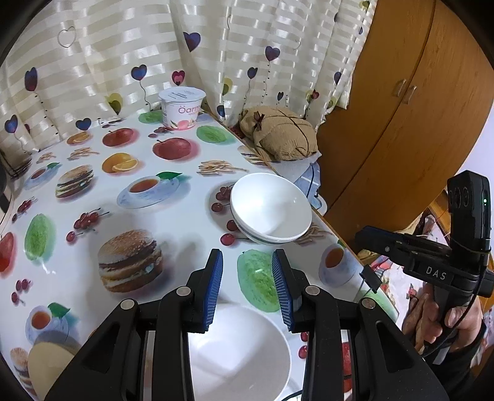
Query: Hey, how wide's the white bowl @ (x=268, y=205)?
(a) 5.9 centimetres
(b) 20.9 centimetres
(c) 11.1 centimetres
Result: c
Query: How far does the white bowl @ (x=268, y=205) lie from the point of view of this shot?
(a) 55.7 centimetres
(b) 29.7 centimetres
Result: b
